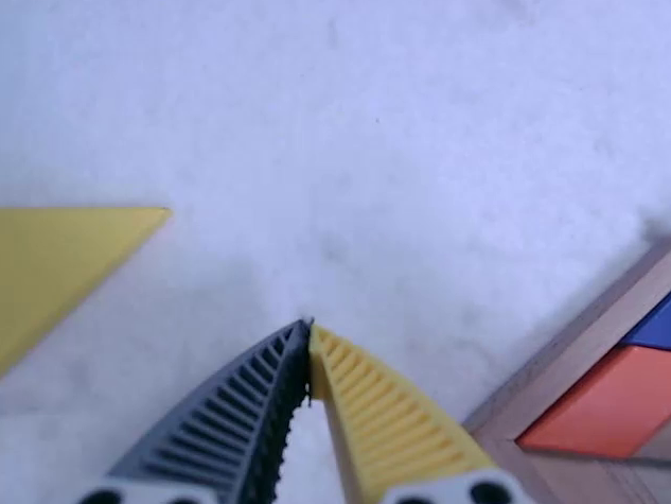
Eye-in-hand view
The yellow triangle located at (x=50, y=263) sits 13 centimeters from the camera.
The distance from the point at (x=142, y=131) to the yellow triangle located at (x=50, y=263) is 5 centimeters.
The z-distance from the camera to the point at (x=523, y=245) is 16 centimeters.
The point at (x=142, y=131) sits 15 centimeters from the camera.
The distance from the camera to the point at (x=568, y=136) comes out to 17 centimeters.
